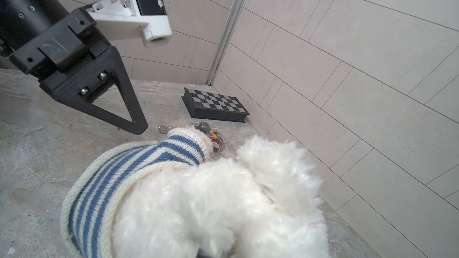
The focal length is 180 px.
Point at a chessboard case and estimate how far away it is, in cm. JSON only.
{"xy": [207, 105], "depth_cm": 64.3}
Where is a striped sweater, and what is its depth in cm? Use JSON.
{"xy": [94, 197], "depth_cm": 12.2}
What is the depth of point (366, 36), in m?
0.48
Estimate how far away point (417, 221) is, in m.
0.45
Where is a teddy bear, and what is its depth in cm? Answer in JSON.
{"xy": [157, 204], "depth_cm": 11.2}
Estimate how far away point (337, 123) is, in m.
0.55
